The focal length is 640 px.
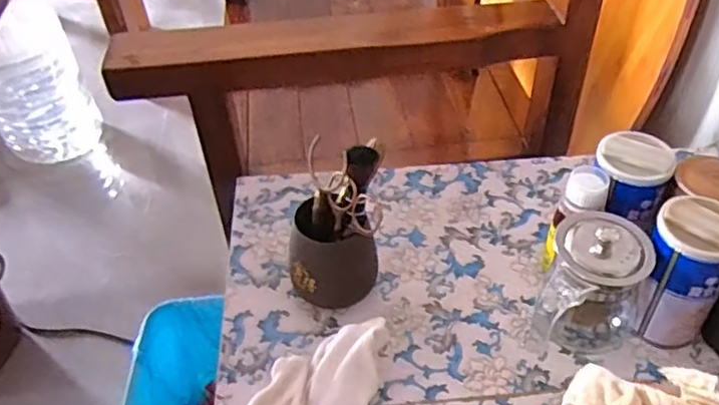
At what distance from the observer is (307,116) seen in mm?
1035

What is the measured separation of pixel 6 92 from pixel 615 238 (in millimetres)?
1504

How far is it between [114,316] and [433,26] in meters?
0.945

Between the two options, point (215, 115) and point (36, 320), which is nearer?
point (215, 115)

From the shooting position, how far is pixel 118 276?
57.79 inches

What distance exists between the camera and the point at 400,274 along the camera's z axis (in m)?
0.611

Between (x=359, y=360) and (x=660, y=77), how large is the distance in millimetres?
608

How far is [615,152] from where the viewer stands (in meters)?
0.547

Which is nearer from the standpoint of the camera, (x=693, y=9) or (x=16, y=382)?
(x=693, y=9)

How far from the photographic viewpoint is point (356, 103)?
1048mm

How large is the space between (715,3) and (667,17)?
59 millimetres

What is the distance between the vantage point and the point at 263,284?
0.607m

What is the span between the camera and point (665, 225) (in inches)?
19.05

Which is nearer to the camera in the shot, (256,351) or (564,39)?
(256,351)

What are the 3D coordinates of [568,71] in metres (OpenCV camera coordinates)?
(0.267, -0.167, 0.807)

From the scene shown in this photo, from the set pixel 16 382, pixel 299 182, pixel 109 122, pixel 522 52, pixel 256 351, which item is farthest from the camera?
pixel 109 122

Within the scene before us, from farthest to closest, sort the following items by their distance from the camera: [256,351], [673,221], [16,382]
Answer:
1. [16,382]
2. [256,351]
3. [673,221]

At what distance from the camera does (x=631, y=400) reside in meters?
0.209

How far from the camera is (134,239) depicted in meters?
1.561

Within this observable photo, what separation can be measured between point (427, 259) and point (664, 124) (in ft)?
1.667

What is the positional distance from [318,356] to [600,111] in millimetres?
713

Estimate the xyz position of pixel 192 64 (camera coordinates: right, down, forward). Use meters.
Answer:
(-0.197, -0.163, 0.771)

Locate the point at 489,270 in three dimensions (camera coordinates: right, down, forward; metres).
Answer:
(0.126, 0.065, 0.611)
